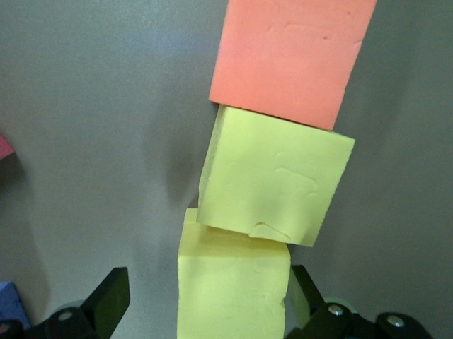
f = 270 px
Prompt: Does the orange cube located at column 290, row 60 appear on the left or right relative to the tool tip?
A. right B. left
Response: A. right

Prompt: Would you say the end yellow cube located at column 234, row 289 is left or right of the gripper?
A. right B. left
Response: A. right

